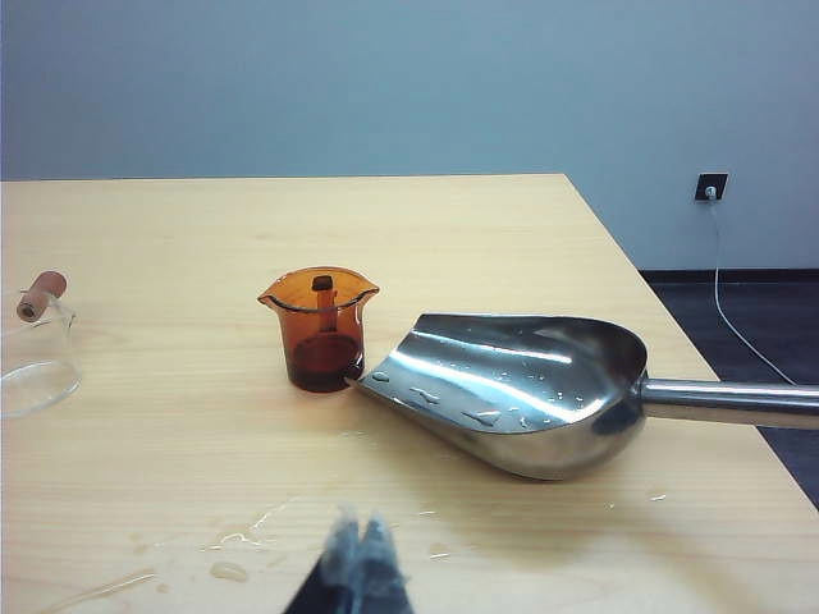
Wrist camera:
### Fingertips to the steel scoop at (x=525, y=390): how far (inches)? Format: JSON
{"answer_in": 9.6}

